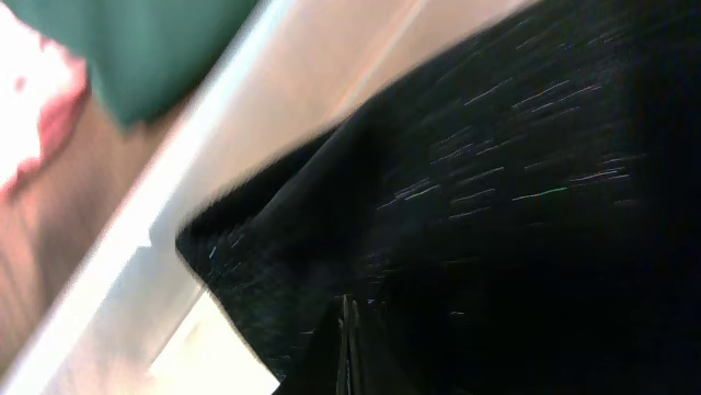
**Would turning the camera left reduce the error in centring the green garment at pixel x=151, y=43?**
yes

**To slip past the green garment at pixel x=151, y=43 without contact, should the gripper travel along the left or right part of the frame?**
right

